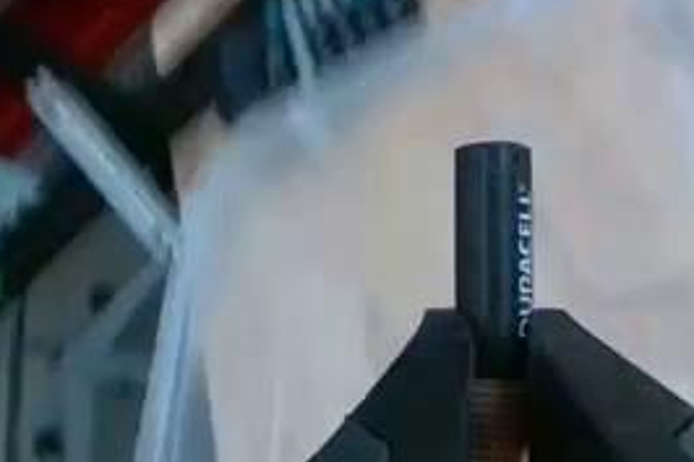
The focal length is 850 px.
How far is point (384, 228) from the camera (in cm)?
45.5
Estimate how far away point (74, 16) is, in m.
2.02
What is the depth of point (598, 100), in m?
0.40
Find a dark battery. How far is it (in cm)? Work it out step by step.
Position in the image: (491, 241)
Edges: (494, 142), (494, 379)
Size in pixels = 379 - 142 = 237 px
True size ≈ 2.8 cm
Distance from the camera = focal length × true size / size in pixels = 850 × 2.8 / 237 = 10.0 cm
